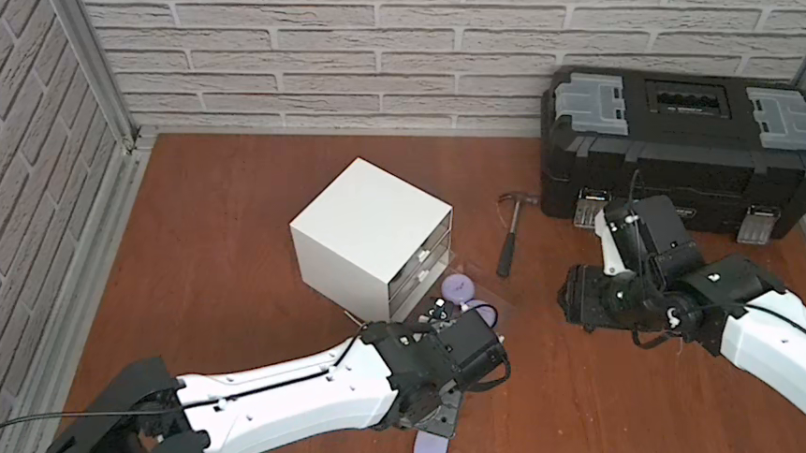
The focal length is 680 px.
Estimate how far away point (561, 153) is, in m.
0.992
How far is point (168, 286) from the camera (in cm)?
102.6
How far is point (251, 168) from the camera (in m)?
1.182
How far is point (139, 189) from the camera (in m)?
1.152
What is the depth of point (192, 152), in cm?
121.3
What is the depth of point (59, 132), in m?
1.045
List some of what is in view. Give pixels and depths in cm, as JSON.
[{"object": "black plastic toolbox", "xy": [624, 145], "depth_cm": 98.0}, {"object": "steel claw hammer", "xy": [518, 199], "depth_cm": 112.0}]
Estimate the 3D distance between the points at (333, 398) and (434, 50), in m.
0.727
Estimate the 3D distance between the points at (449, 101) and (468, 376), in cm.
65.0
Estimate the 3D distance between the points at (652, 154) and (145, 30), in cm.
81.7
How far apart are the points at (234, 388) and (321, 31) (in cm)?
73.5
